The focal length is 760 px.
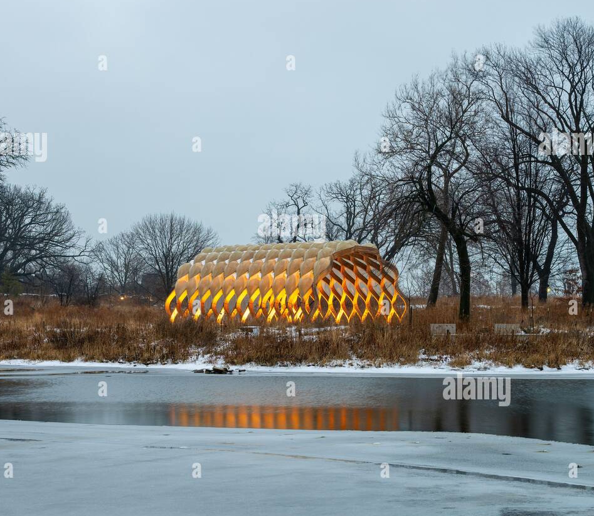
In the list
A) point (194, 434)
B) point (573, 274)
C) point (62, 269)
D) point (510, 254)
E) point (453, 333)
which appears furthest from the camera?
point (62, 269)

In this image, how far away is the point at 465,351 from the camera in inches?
648

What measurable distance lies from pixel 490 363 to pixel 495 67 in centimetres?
2056

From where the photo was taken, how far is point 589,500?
4443mm

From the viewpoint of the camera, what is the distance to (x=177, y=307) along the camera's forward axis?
2709 cm

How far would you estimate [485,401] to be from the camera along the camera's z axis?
11.3 metres

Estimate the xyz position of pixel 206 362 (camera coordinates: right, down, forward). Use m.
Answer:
(-2.03, 2.32, 16.88)

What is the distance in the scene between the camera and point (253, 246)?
29066mm

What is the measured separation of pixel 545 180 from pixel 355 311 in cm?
1090

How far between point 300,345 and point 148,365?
339 centimetres

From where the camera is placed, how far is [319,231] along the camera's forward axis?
65.1 m

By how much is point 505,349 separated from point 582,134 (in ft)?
65.5

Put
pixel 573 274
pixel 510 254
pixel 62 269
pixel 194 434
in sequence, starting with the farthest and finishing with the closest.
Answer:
pixel 62 269, pixel 573 274, pixel 510 254, pixel 194 434

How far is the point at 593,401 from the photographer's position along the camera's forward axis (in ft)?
36.6

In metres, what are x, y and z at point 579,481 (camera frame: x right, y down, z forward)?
(1.92, 1.52, 5.15)

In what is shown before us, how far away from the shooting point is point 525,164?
33.5 m

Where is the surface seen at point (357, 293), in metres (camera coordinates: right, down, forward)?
(2.48, 1.46, 30.84)

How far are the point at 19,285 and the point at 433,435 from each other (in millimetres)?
43056

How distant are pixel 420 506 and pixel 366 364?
38.8ft

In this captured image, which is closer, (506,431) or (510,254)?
(506,431)

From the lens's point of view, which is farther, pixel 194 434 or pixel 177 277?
pixel 177 277

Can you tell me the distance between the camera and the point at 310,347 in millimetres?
16994

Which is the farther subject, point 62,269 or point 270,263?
point 62,269
